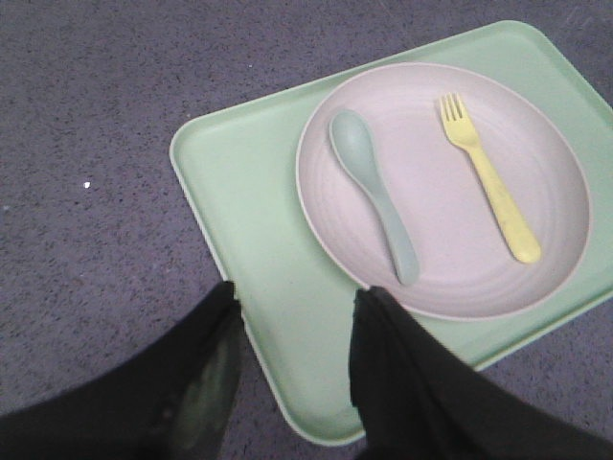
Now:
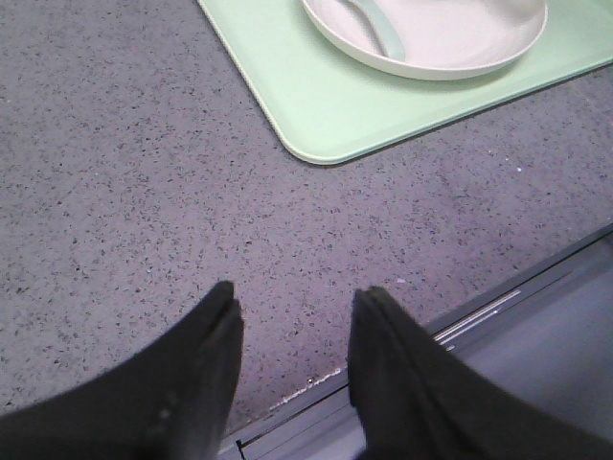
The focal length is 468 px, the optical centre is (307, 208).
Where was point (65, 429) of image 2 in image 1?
on the gripper
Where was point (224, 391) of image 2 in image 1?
on the gripper
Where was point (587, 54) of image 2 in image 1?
out of view
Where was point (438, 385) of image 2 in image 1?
on the gripper
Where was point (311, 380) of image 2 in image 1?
out of view
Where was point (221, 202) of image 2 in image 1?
out of view
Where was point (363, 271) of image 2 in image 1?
out of view
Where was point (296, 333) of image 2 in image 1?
out of view
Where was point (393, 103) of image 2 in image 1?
hidden
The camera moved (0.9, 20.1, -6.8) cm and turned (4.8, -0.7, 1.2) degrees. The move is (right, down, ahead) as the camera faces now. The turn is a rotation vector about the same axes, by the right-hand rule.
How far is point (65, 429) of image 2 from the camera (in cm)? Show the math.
Same point in image 1: it moves with the camera, so can't triangulate
Depth by eye: about 6.1 cm
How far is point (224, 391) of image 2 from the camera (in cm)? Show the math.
Same point in image 1: it moves with the camera, so can't triangulate
Depth by eye: about 10.1 cm
